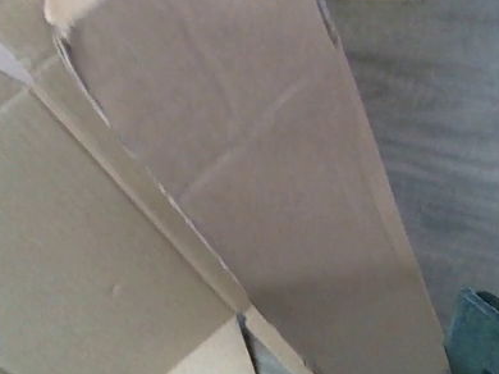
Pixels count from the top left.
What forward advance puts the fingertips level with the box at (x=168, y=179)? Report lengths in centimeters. Roughly 2.4 centimeters.
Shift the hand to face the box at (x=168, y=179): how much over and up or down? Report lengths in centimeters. Jog 1.2 centimeters left and 1.7 centimeters up.
